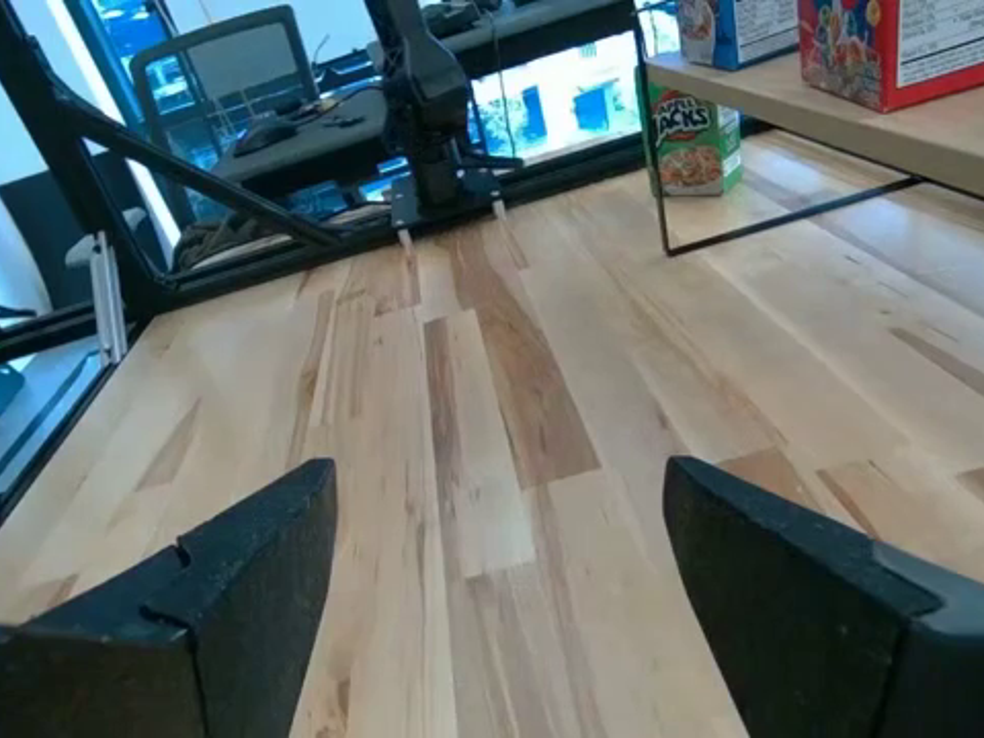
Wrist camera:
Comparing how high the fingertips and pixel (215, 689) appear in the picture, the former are higher.
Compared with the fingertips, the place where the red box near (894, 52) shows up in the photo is higher.
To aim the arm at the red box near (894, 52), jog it 14.7 cm right and 7.9 cm up.
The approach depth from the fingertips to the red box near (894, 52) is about 16.0 cm.
